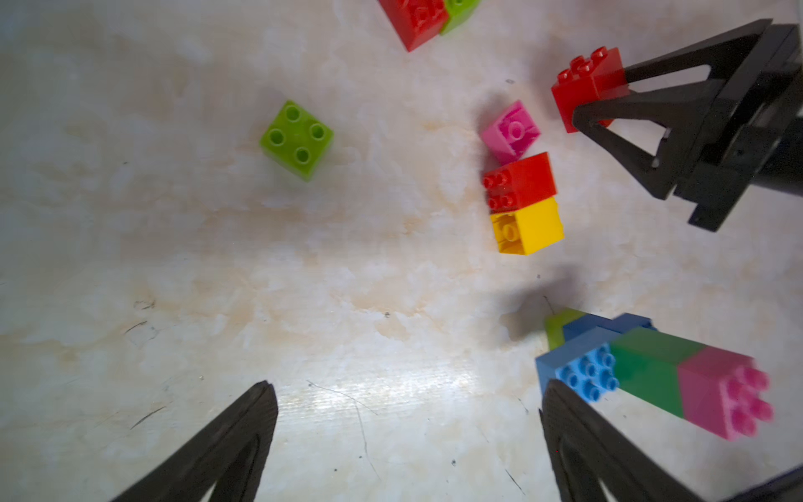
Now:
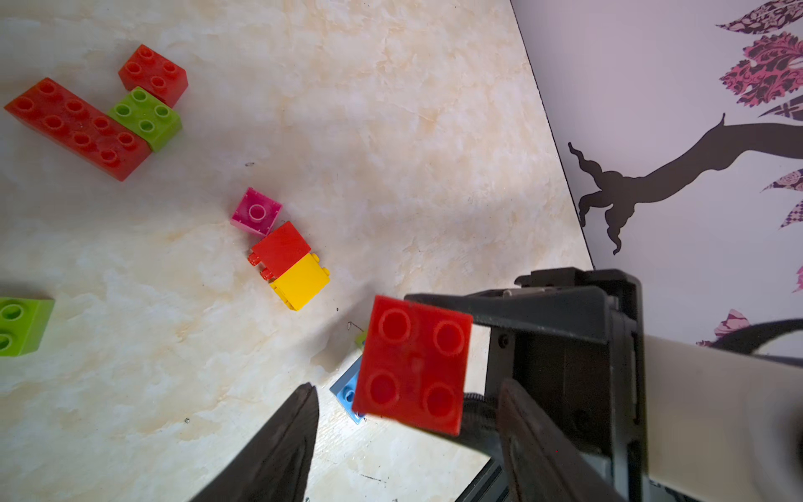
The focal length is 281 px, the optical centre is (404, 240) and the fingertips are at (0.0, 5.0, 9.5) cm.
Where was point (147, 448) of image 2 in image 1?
[352, 322]
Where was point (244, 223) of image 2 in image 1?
[504, 136]
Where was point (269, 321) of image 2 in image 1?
[478, 254]
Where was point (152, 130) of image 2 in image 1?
[459, 4]
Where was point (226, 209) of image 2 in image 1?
[477, 119]
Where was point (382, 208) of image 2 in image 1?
[612, 187]
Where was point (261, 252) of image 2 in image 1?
[515, 173]
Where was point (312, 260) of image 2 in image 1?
[553, 207]
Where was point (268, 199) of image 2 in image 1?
[530, 121]
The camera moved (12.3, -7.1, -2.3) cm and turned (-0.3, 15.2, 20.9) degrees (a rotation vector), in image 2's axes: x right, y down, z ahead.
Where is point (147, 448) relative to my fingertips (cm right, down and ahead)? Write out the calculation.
Same point in image 1: (352, 322)
Lens distortion: small
Corrected for the turn = (352, 322) rotated by (0.3, -15.2, -20.9) degrees = (307, 355)
Disparity in x = 307 − 147 = 160 px
Pixels from centre = 307 − 404 = -97 px
Depth = (focal length × move right − pixels from centre × move ahead) ÷ disparity = (281 × 12.3 − (-97) × (-2.3)) ÷ 160 = (3456.3 − 223.1) ÷ 160 = 3233.2 ÷ 160 = 20.2 cm
Right of the camera ≈ -18.5 cm
Down from the camera ≈ 14.0 cm
Offset = (right, down, depth) − fingertips = (-18.5, 14.0, 20.2) − (0.0, 5.0, 9.5) = (-18.5, 9.0, 10.7) cm
Would the fingertips close on that exact spot? no
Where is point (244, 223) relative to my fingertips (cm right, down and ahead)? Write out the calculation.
Same point in image 1: (504, 136)
Lens distortion: small
Corrected for the turn = (504, 136) rotated by (0.3, -15.2, -20.9) degrees = (386, 124)
Disparity in x = 386 − 244 = 142 px
Pixels from centre = 386 − 404 = -18 px
Depth = (focal length × move right − pixels from centre × move ahead) ÷ disparity = (281 × 12.3 − (-18) × (-2.3)) ÷ 142 = (3456.3 − 41.4) ÷ 142 = 3414.9 ÷ 142 = 24.0 cm
Right of the camera = (x − centre x) × depth ÷ focal length = (244 − 404) × 24.0 ÷ 281 = -13.7 cm
Down from the camera = (y − centre y) × depth ÷ focal length = (223 − 240) × 24.0 ÷ 281 = -1.5 cm
Offset = (right, down, depth) − fingertips = (-13.7, -1.5, 24.0) − (0.0, 5.0, 9.5) = (-13.7, -6.5, 14.5) cm
Would the fingertips close on that exact spot? no
